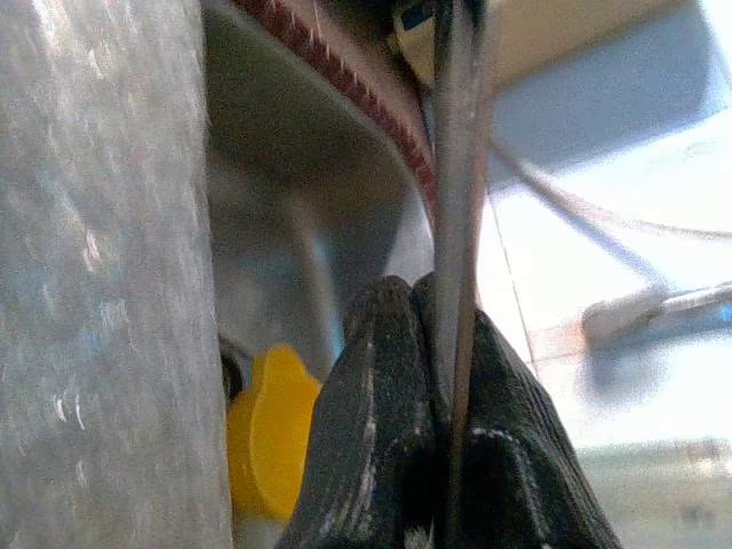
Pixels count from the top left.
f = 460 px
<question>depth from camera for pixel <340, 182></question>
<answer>I'd say 18.2 inches.</answer>
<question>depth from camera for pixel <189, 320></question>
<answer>I'd say 4.3 inches.</answer>
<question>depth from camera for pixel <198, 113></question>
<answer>I'd say 5.1 inches.</answer>
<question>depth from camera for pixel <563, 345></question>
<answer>I'd say 18.3 inches.</answer>
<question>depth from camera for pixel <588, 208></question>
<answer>I'd say 18.5 inches.</answer>
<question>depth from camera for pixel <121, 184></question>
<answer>I'd say 4.2 inches.</answer>
